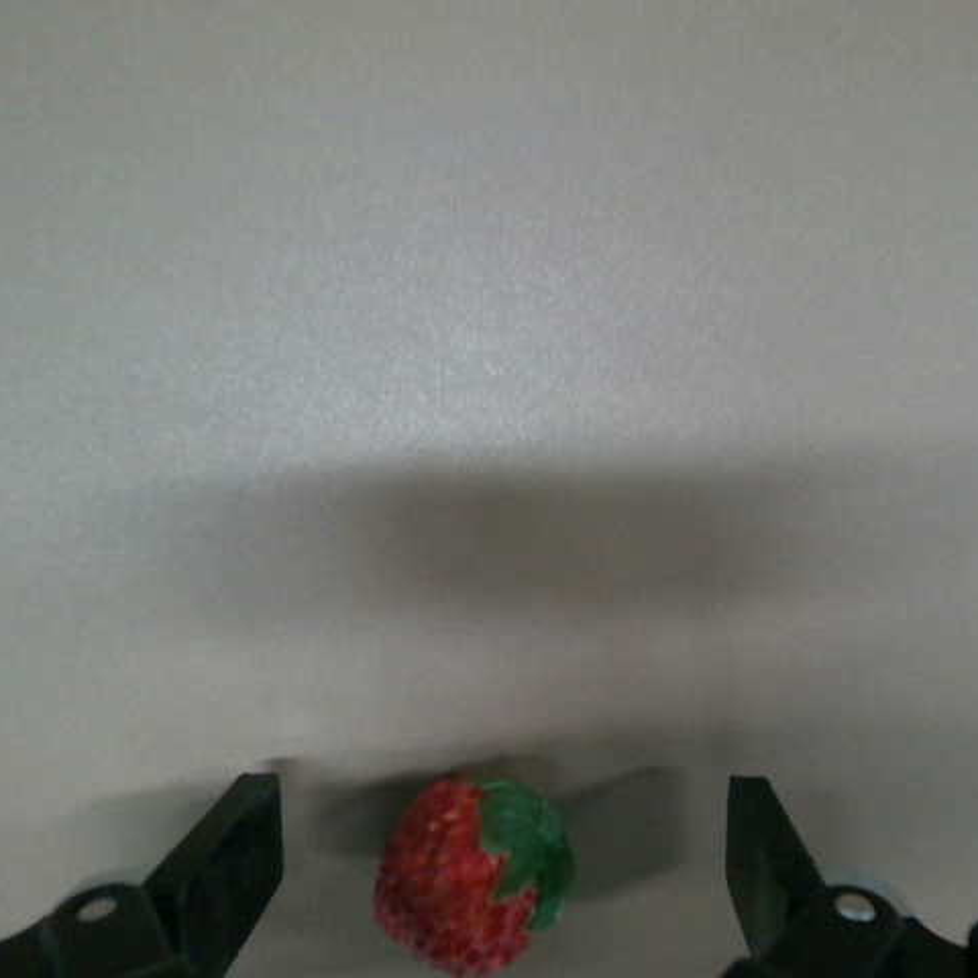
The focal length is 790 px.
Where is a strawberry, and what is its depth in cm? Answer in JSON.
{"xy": [471, 899], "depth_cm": 13.1}
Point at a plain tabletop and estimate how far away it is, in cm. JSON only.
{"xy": [549, 308], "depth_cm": 14.5}
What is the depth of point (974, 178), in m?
0.146
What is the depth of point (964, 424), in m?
0.149
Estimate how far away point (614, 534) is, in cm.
14.8
